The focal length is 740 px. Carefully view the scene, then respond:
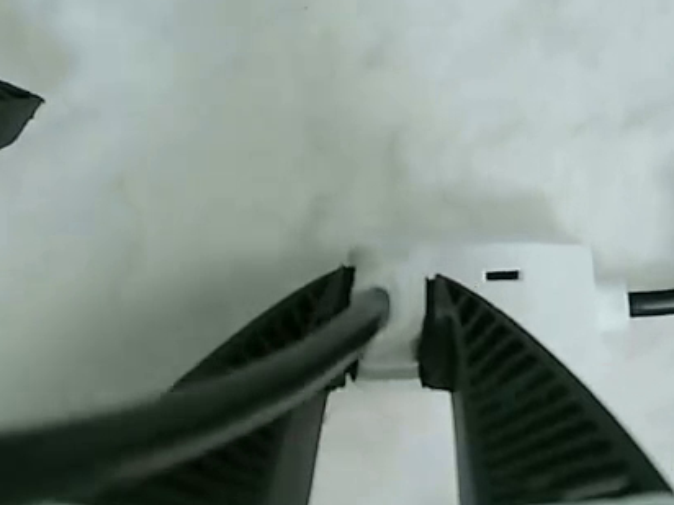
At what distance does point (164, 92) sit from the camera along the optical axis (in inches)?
6.95

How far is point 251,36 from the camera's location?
6.96 inches

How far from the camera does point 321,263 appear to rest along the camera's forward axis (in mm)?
166

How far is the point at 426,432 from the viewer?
0.159 metres

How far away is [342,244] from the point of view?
0.166 meters

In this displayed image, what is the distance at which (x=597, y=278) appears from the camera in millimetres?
159

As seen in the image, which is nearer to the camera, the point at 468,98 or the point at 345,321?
the point at 345,321

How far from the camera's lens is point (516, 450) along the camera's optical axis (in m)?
0.092

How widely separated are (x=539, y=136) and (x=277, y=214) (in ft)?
0.204

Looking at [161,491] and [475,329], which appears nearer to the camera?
[161,491]

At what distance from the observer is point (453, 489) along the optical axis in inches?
6.17

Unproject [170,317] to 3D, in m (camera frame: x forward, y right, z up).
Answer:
(0.168, -0.036, -0.014)

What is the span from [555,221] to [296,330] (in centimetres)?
7.1

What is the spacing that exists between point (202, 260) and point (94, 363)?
0.031 metres

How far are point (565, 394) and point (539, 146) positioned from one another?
0.256 feet

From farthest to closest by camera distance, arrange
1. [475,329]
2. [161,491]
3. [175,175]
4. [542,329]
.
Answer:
[175,175] > [542,329] > [475,329] > [161,491]

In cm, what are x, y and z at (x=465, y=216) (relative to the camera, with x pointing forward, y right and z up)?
(16.4, 2.9, 0.8)

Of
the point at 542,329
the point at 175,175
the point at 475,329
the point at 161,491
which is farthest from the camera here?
the point at 175,175

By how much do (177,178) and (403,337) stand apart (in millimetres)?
72

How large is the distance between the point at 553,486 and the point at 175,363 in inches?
3.93

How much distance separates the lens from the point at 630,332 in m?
0.156

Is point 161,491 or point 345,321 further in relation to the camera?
point 345,321

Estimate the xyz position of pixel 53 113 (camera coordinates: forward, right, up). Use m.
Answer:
(0.178, -0.066, 0.033)
